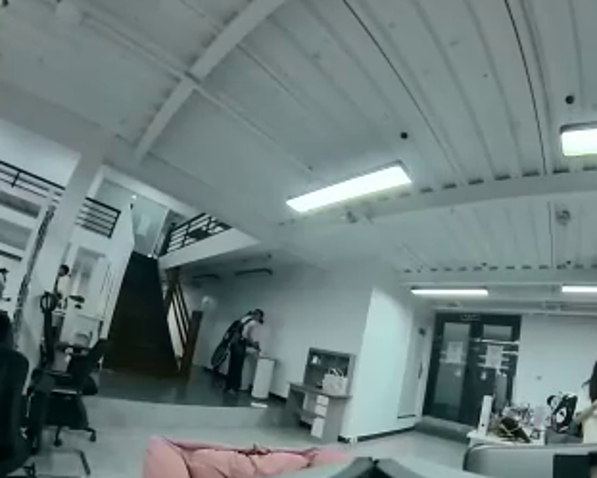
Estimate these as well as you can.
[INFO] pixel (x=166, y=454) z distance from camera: 0.62m
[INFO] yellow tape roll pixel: not in the image
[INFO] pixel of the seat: (x=214, y=465)
